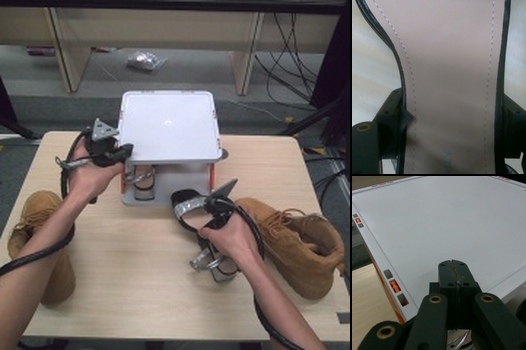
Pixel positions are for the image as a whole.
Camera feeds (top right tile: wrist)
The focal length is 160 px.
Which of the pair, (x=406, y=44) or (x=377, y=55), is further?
(x=377, y=55)

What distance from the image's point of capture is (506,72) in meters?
0.12

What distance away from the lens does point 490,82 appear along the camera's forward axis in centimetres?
7.5

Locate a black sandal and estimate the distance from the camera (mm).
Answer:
[451, 72], 75 mm

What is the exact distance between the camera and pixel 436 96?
76 millimetres

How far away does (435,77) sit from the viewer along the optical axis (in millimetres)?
76

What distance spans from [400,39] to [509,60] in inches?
3.37

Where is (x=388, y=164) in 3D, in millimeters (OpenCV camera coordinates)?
(-43, 66, 131)

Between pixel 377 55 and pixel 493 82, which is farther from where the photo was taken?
pixel 377 55

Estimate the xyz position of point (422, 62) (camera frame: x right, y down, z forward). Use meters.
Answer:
(-0.008, -0.012, 0.075)

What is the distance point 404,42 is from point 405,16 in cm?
1.2

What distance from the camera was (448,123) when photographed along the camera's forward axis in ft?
0.25

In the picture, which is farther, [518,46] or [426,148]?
[518,46]

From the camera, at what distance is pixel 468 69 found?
0.07m

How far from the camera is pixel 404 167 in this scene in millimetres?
76

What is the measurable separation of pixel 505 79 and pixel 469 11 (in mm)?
69

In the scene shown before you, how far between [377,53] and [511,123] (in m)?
0.11

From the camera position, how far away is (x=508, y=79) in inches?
4.85
